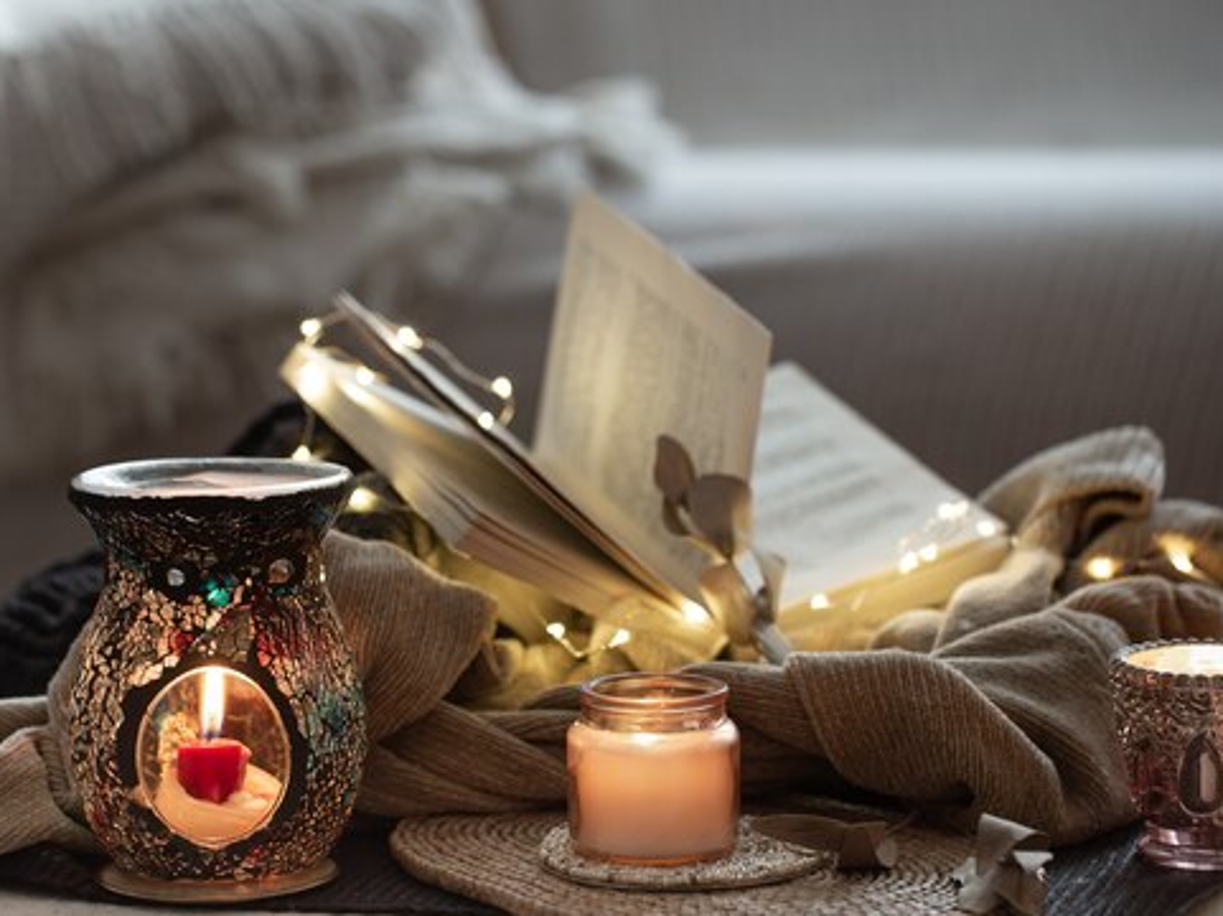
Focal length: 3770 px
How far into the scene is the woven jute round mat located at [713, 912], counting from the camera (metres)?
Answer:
1.250 m.
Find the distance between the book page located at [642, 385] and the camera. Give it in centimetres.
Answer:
149.7 cm.
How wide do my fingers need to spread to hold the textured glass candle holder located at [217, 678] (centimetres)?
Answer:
9.4 cm.
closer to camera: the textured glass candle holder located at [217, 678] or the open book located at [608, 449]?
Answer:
The textured glass candle holder.
